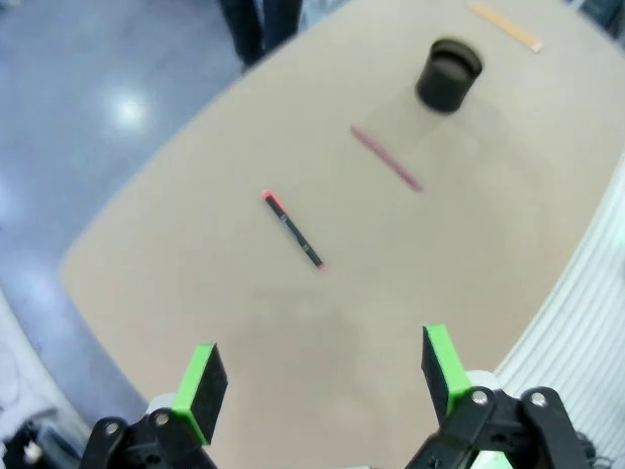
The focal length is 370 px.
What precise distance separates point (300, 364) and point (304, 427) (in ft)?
0.30

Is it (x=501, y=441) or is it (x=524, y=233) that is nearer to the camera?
(x=501, y=441)

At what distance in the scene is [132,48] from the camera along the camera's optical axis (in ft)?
5.63

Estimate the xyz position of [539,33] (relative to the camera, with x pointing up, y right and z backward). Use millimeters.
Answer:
(431, 481, -592)

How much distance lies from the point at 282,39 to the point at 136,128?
84.0cm

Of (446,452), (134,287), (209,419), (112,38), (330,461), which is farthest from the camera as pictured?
(112,38)

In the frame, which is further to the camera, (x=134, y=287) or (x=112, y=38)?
(x=112, y=38)

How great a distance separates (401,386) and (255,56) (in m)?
1.48

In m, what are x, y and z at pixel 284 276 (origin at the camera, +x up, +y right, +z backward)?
(-0.057, -0.039, -0.500)

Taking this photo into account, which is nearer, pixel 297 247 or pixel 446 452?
pixel 446 452

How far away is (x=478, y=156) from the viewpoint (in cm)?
53.2

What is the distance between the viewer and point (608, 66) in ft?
1.90

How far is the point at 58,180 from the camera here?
5.112 ft

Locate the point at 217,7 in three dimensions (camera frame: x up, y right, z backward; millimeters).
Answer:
(1280, -537, -1749)

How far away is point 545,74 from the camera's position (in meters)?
0.57

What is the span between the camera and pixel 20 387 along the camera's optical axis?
4.355 feet

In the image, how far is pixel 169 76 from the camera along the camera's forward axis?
5.440ft

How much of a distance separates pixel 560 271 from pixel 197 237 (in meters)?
0.57

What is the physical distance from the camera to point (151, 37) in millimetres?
1724

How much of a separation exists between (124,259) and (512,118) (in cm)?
67.5

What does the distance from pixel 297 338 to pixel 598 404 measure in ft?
2.27

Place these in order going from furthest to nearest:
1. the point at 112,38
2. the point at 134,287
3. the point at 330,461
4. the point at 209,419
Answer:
the point at 112,38 → the point at 134,287 → the point at 330,461 → the point at 209,419

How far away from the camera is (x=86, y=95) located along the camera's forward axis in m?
1.66
